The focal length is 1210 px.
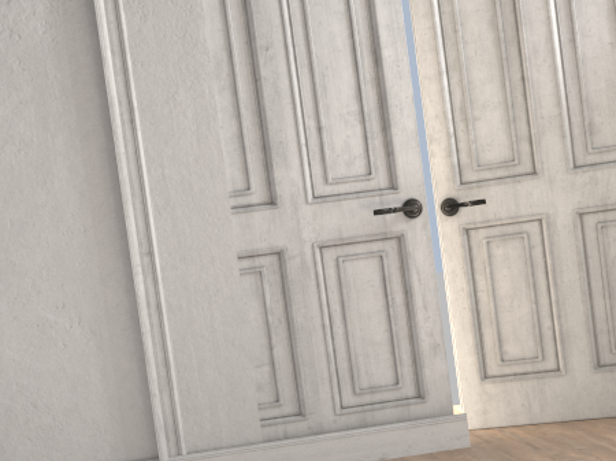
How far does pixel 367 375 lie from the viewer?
4.88 metres

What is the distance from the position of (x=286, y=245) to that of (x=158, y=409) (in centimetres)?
82

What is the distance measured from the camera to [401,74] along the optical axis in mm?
4931

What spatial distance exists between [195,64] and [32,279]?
1.05m

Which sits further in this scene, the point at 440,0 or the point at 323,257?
the point at 440,0

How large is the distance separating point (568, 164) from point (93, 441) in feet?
7.45

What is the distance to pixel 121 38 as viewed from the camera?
480cm

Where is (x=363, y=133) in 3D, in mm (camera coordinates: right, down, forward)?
(224, -387, 4929)

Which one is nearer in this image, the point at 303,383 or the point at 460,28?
the point at 303,383

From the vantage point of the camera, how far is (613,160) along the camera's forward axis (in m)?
5.11

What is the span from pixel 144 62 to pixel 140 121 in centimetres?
23

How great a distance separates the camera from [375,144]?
493cm

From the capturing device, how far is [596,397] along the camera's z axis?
16.8 ft

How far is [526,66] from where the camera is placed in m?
5.20

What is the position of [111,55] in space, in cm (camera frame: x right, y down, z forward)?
(-76, -67, 479)

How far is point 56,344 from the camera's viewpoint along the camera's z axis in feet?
15.5

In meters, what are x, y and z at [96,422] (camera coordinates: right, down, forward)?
(-0.83, 0.75, 4.74)

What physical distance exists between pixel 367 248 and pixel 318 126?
1.72ft

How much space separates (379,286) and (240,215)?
0.63 m

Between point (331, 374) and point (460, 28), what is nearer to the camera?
point (331, 374)

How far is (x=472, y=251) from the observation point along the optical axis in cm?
530
